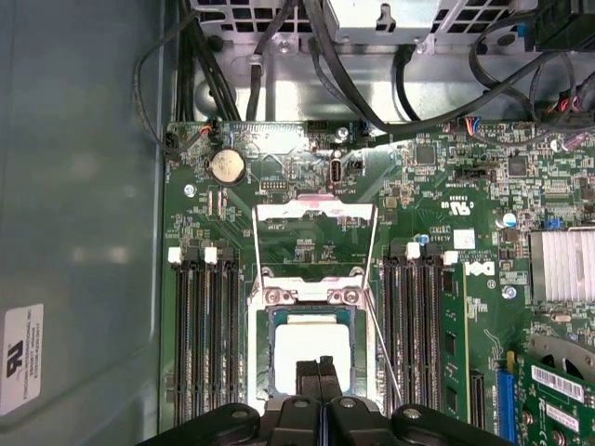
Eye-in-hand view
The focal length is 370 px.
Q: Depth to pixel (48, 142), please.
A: 4.9 in
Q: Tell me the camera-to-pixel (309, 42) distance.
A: 9.8 in
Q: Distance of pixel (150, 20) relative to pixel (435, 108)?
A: 7.3 in
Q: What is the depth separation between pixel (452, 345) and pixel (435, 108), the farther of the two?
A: 1.7 in
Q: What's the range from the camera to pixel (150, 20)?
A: 8.4 in
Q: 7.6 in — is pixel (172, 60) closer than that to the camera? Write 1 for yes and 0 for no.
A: 0
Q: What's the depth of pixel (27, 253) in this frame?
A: 4.5 in
